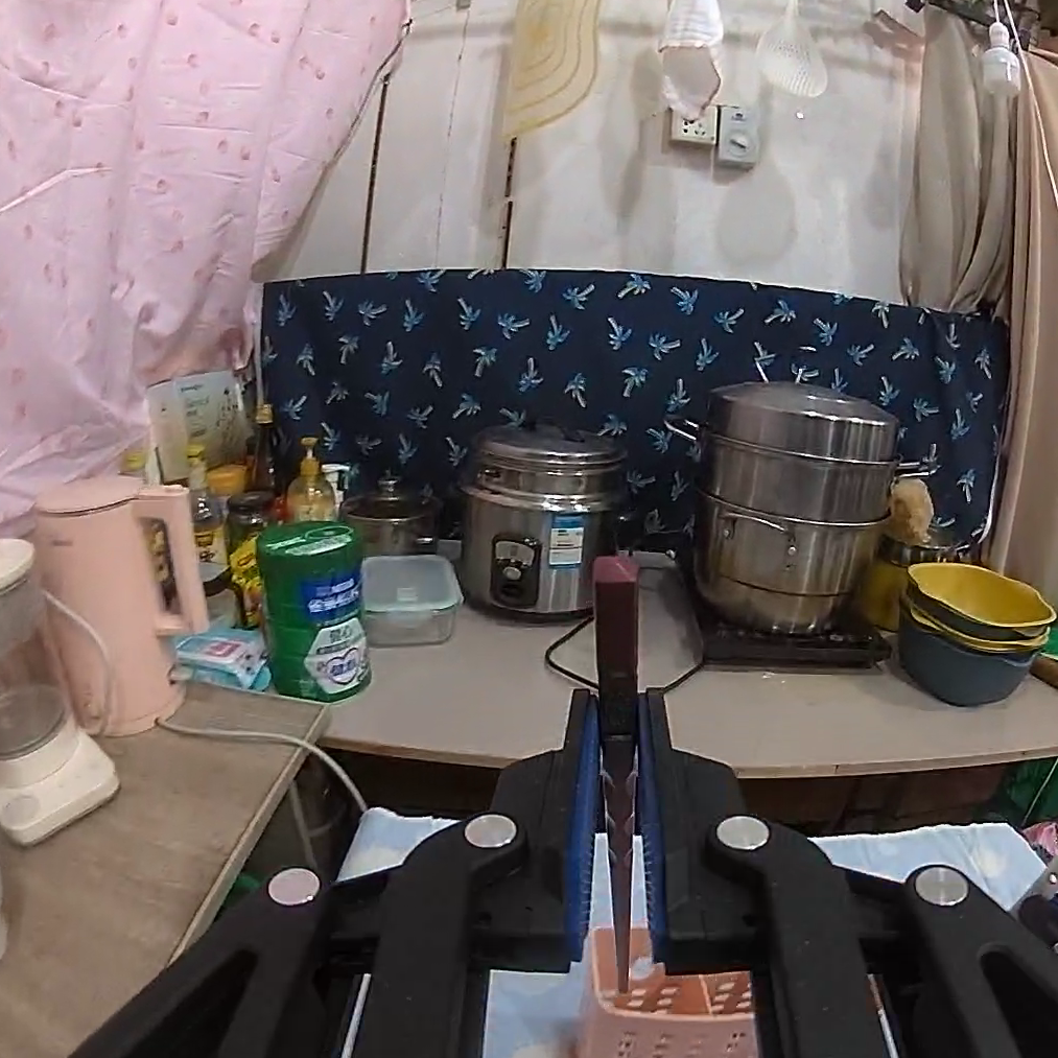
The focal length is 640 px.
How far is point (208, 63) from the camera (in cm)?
62.1
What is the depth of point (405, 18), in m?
0.918
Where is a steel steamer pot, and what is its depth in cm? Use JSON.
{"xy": [798, 476], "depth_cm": 78.6}
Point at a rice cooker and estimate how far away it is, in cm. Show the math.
Pixel: (542, 490)
Opposite edges: (465, 519), (616, 523)
Span in the image = sqrt((616 - 465)^2 + (523 - 519)^2) = 151 px
Physical span ≈ 22.0 cm
Distance from the camera = focal length * physical span / span in the image = 640 * 22.0 / 151 = 93.2 cm
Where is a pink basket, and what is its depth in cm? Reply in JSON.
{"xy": [664, 1047], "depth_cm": 25.9}
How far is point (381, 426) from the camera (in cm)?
114.6
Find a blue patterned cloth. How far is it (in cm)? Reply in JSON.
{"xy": [392, 368], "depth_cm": 109.9}
